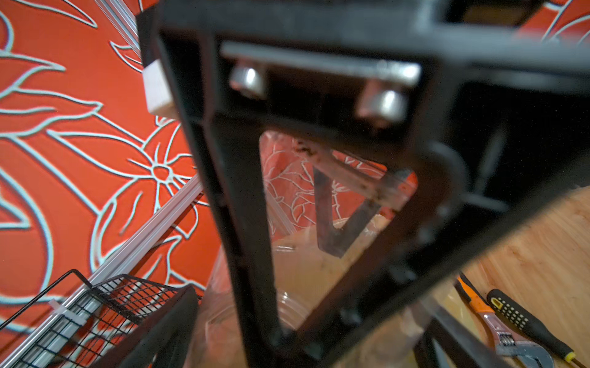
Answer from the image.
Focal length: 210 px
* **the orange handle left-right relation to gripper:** right
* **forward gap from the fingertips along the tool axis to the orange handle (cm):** 19
